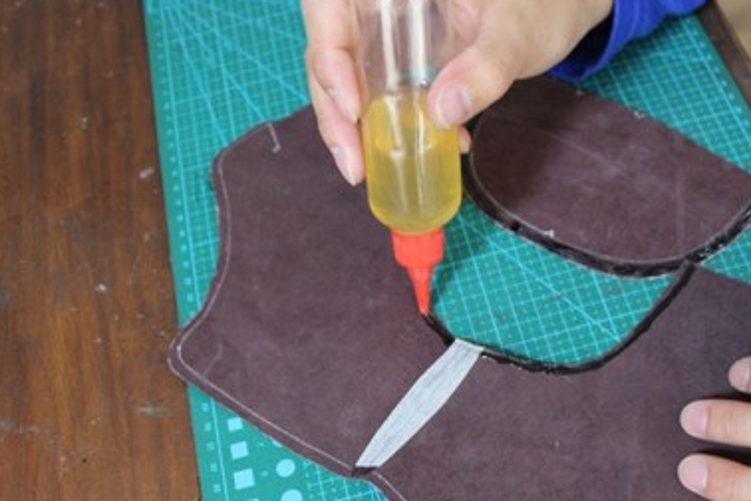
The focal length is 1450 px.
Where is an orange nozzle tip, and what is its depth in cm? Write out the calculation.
Position in the image: (420, 261)
Edge pixels: (416, 235), (426, 315)
Size in pixels = √((426 - 416)² + (315 - 235)²) = 81 px
Actual size ≈ 2.9 cm
Depth = focal length × actual size / size in pixels = 1450 × 2.9 / 81 = 51.9 cm
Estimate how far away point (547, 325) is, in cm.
56.8
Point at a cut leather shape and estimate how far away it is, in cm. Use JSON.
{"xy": [505, 426], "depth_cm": 53.6}
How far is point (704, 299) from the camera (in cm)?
56.2
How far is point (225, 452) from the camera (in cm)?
54.2
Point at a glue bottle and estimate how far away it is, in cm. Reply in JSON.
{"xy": [406, 118], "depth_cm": 51.0}
